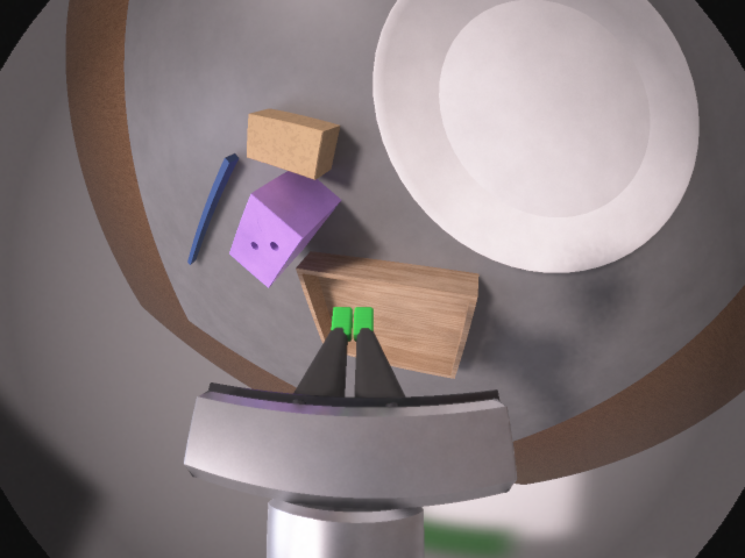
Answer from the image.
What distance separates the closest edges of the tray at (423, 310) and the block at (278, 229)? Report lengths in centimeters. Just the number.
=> 0.7
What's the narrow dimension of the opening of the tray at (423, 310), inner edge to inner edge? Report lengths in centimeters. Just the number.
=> 12.6
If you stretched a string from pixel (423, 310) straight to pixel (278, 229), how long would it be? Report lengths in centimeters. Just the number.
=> 16.5
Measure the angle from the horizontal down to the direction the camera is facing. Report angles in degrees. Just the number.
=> 45
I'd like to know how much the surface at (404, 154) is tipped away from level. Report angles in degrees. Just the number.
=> 24
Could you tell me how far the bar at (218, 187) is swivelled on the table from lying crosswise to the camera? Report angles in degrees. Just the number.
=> 44
